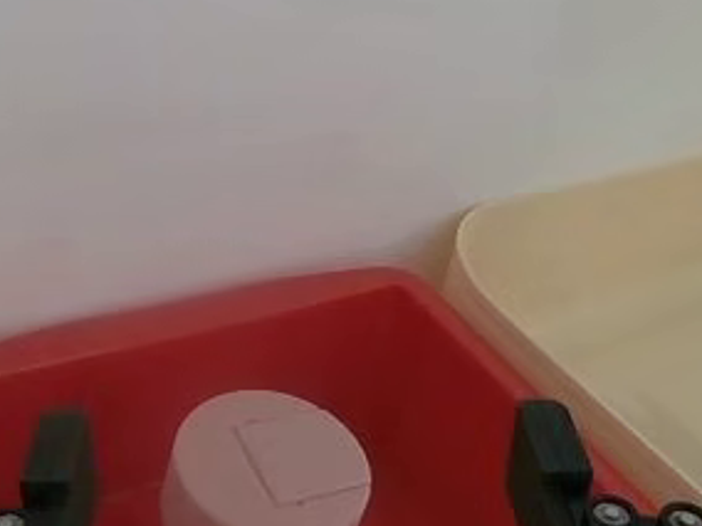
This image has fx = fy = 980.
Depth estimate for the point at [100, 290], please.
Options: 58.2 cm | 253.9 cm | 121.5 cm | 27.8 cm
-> 27.8 cm
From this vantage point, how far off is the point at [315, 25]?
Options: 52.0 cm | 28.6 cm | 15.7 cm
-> 28.6 cm
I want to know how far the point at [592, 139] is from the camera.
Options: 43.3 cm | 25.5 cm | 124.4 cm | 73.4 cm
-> 43.3 cm
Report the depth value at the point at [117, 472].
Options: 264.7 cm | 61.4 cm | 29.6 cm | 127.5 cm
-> 29.6 cm
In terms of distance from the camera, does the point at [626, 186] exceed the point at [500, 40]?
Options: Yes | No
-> Yes
